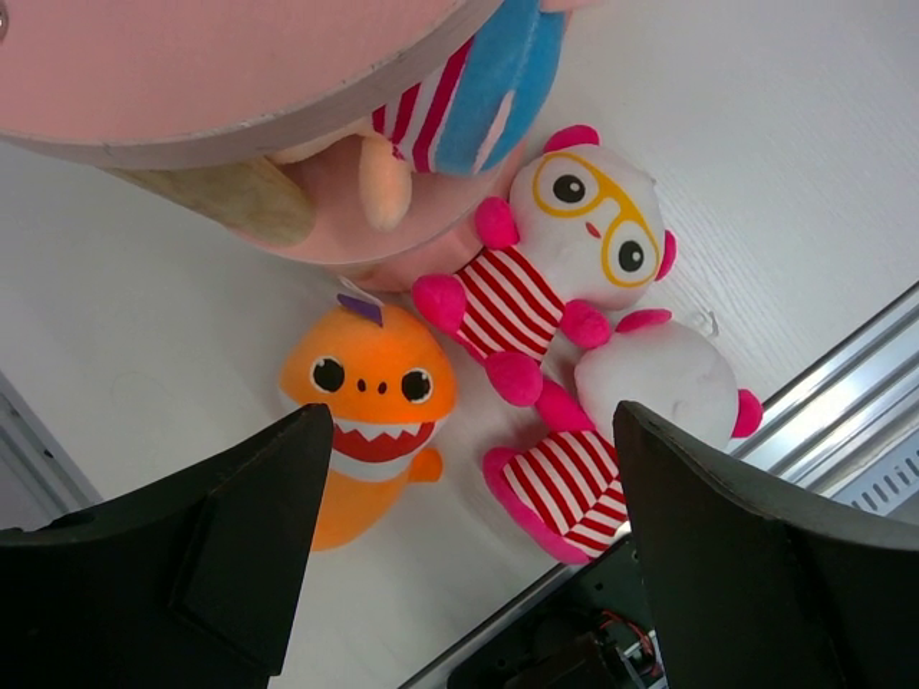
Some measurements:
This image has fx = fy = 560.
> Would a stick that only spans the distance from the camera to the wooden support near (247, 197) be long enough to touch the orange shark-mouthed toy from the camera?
no
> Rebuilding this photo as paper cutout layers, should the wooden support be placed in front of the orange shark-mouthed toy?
yes
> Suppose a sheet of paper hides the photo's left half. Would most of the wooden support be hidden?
yes
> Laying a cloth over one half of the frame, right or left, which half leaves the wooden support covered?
left
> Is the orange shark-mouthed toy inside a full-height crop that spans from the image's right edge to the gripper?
no
